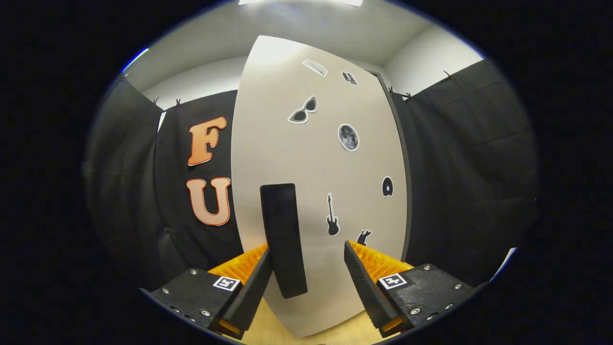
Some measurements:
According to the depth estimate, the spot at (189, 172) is 0.730 m from the camera.
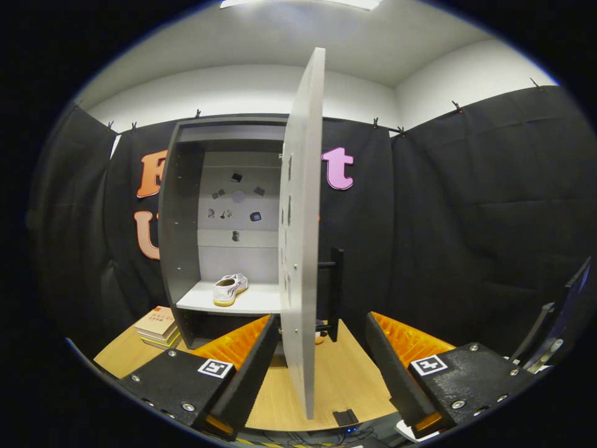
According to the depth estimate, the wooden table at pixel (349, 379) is 0.467 m from the camera.
